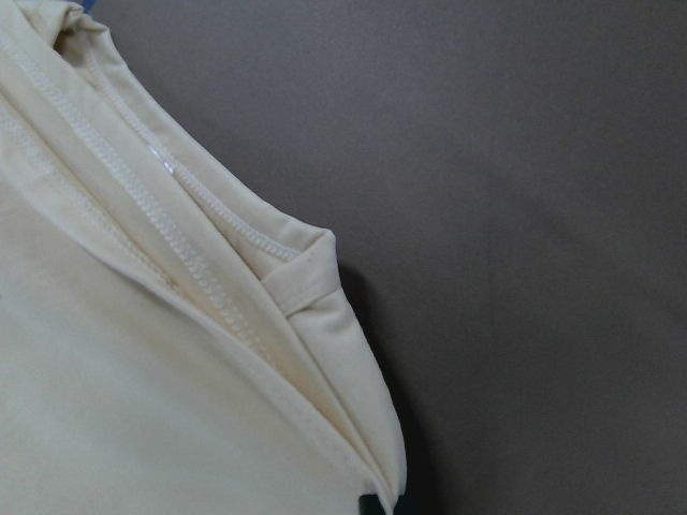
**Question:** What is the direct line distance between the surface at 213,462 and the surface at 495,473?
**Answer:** The surface at 213,462 and the surface at 495,473 sit about 107 mm from each other.

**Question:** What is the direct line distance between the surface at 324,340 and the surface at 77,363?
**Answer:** The surface at 324,340 and the surface at 77,363 sit about 110 mm from each other.

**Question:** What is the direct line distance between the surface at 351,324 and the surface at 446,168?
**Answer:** The surface at 351,324 and the surface at 446,168 sit about 71 mm from each other.

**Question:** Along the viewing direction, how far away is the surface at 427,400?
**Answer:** The distance between the camera and the surface at 427,400 comes out to 192 mm.

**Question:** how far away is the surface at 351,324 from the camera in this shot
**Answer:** The range from the camera to the surface at 351,324 is 184 mm.

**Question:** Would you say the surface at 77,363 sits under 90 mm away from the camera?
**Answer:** no

